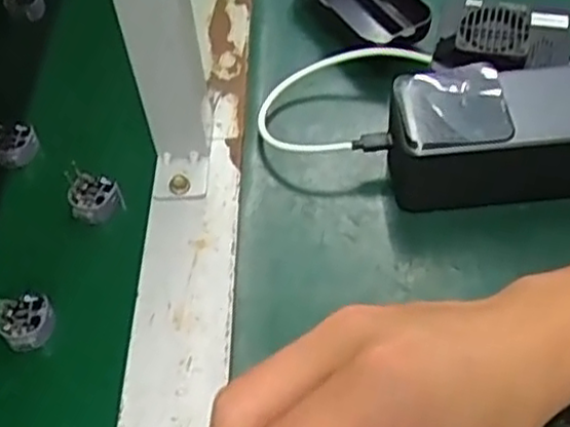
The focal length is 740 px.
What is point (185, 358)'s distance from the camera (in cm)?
35.7

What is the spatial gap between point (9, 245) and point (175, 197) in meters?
0.109

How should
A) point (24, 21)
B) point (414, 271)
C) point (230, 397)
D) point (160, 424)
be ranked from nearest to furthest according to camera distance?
1. point (230, 397)
2. point (160, 424)
3. point (414, 271)
4. point (24, 21)

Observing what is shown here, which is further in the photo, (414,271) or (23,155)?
(23,155)

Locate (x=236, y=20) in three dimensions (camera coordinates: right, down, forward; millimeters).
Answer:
(-32, -130, 501)

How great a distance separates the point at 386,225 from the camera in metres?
0.401

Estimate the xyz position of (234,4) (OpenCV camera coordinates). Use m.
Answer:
(-0.034, -0.143, 0.508)

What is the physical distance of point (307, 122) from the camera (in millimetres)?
447

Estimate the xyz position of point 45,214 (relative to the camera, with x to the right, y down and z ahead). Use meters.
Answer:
(-0.139, 0.000, 0.437)

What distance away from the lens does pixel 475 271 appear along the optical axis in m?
0.376

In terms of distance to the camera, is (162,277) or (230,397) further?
(162,277)

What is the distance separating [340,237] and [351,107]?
10.0cm

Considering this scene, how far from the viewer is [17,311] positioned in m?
0.384

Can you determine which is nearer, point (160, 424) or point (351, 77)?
point (160, 424)

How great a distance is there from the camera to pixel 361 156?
40.8 centimetres

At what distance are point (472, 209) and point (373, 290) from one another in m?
0.074

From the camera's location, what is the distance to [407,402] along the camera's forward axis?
0.732 feet

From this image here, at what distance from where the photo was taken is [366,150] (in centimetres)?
40.5

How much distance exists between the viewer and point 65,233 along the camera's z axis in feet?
1.441

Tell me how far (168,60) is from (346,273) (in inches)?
5.53

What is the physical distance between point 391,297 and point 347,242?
0.038 metres

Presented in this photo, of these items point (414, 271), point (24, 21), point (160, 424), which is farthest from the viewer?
point (24, 21)

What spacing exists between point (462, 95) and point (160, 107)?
159mm
